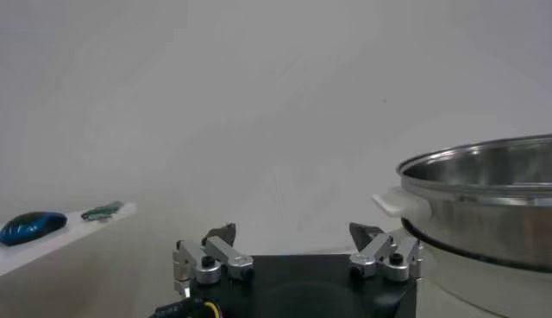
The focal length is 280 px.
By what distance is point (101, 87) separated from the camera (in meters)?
0.640

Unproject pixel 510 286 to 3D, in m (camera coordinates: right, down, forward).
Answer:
(0.207, 0.111, 0.250)

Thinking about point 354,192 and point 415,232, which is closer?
point 415,232

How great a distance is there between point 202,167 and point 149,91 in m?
0.207

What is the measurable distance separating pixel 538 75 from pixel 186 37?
0.755 meters

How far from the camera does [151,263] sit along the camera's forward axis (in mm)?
703

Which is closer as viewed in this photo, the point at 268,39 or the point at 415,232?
the point at 415,232

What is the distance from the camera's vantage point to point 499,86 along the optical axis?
1.987ft

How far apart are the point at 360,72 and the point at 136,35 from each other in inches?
19.73

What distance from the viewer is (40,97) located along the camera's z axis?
2.124 feet

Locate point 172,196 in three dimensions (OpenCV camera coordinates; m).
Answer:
(-0.251, 0.083, 0.671)

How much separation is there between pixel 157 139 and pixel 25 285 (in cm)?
53.9

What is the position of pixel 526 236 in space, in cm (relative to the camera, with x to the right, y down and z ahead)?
(20.5, 6.2, 23.2)

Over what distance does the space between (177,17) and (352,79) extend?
406 millimetres

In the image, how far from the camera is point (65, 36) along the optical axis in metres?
0.627

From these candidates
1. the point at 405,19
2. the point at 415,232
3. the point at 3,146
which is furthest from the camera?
the point at 3,146

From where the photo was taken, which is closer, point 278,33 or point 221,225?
point 278,33

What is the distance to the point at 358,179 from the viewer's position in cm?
65.0

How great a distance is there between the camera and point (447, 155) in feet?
1.477

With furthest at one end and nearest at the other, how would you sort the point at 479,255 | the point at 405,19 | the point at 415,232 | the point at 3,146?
the point at 3,146
the point at 405,19
the point at 415,232
the point at 479,255

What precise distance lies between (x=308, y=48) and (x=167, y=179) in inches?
17.17

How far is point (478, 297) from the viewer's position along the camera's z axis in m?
0.277

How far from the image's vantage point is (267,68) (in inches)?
24.53
